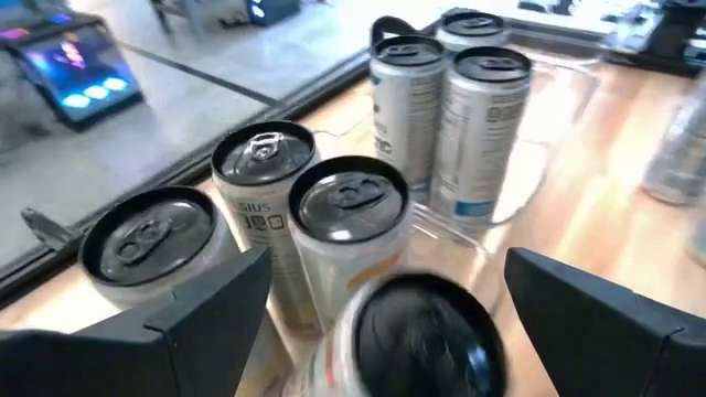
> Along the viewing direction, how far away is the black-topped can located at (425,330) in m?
~0.124 meters
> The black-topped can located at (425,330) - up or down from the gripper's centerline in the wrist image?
down
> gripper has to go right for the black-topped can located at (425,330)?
yes
